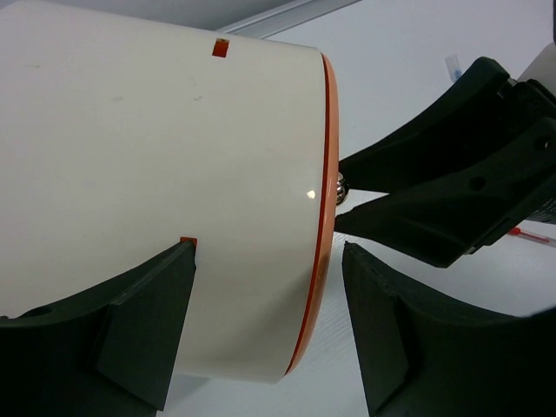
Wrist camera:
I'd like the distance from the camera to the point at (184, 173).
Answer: It's roughly 145 mm from the lens.
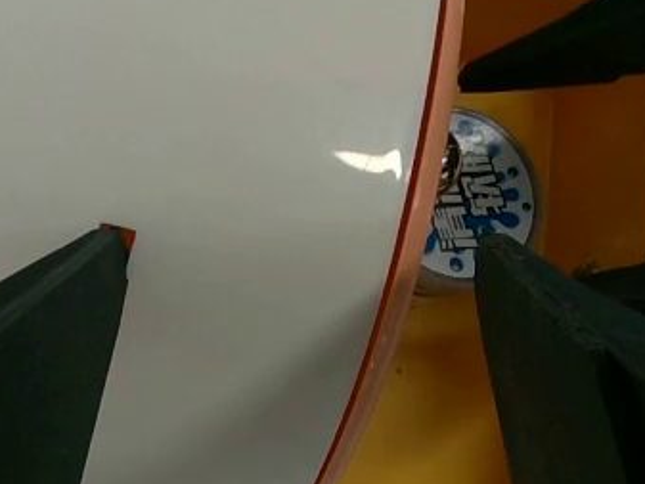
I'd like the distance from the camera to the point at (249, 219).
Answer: It's roughly 150 mm from the lens.
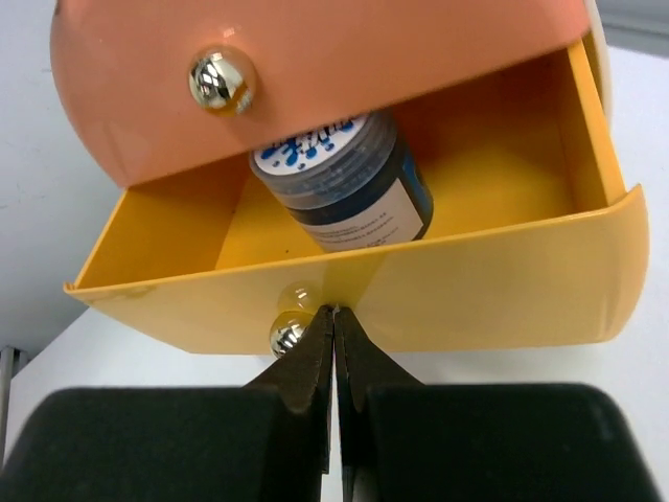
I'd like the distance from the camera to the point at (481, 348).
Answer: It's roughly 159 mm from the lens.
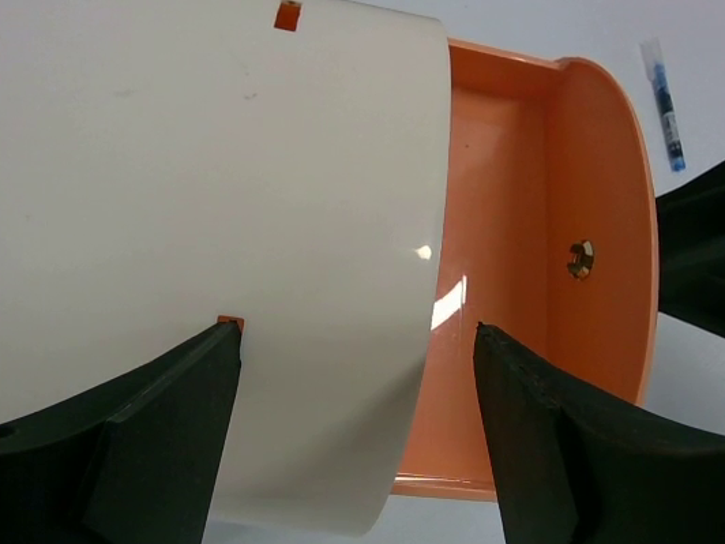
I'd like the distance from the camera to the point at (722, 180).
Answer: It's roughly 211 mm from the lens.
